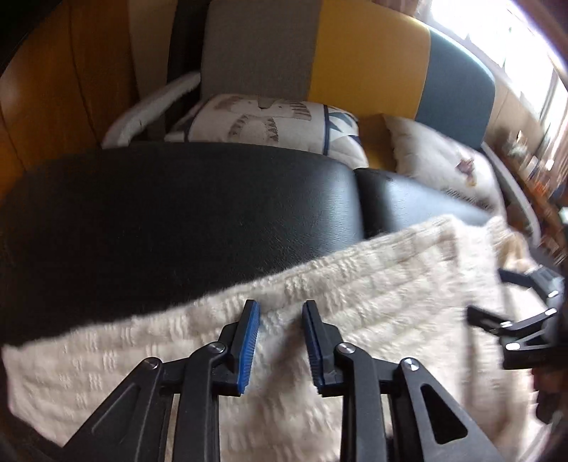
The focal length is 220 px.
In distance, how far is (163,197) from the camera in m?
0.198

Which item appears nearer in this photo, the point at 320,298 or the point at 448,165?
the point at 320,298

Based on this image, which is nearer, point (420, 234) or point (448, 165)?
point (420, 234)

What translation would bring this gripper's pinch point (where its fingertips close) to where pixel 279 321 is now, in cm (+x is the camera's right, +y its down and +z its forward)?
(0.1, 1.0, -0.7)

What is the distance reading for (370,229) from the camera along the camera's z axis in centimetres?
20.1

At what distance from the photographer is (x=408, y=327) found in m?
0.124

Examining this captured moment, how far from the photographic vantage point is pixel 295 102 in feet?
1.695

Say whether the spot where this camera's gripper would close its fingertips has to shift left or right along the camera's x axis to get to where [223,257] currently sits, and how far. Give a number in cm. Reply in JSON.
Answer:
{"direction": "left", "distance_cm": 4.4}

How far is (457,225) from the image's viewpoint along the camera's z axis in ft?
0.556

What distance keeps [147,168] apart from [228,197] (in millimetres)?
120

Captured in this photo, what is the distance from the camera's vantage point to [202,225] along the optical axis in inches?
7.25

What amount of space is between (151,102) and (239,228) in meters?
0.474

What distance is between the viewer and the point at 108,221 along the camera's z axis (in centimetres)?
17.7

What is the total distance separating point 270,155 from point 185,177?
0.098 meters

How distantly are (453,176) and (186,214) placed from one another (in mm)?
657

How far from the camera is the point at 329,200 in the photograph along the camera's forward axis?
208 mm

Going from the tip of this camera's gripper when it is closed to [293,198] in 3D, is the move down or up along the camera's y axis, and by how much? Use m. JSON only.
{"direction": "up", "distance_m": 0.081}

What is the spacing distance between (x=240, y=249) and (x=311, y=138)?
0.366 meters

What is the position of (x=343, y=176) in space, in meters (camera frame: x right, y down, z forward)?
(0.071, -0.078, 0.227)

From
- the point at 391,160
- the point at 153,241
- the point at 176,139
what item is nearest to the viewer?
the point at 153,241

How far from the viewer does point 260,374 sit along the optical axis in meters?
0.107

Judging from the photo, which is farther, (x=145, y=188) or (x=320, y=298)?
(x=145, y=188)

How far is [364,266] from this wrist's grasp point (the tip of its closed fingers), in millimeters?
66

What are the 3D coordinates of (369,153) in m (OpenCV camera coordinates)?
(0.277, -0.286, 0.589)

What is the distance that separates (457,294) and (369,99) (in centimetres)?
65.1

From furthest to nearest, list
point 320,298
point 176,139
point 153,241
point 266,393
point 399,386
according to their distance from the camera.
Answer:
point 176,139, point 153,241, point 320,298, point 266,393, point 399,386

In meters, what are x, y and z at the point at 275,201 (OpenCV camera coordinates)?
(-0.004, -0.042, 0.202)
